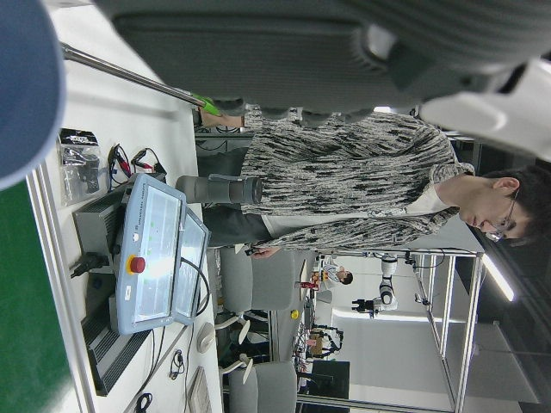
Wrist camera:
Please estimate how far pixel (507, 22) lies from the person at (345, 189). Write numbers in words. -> One hundred seven centimetres.
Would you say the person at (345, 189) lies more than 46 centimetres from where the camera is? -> Yes.
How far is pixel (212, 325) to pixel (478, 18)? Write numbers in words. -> One hundred thirty-one centimetres.
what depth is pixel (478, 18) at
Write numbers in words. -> Seven centimetres.
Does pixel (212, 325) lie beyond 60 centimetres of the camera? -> Yes.
